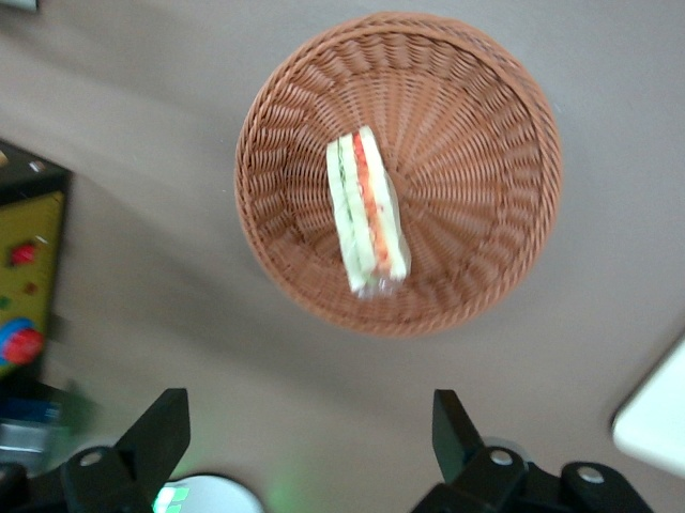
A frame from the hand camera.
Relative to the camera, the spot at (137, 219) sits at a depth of 475 mm.
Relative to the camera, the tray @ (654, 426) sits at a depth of 487 mm.
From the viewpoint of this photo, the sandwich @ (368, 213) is 350 mm away.
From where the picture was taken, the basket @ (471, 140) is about 389 mm away.
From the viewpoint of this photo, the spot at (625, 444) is 497 mm away.
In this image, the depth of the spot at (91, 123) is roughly 440 mm.
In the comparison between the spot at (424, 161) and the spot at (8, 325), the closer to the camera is the spot at (424, 161).
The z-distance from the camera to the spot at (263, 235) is 418 mm.
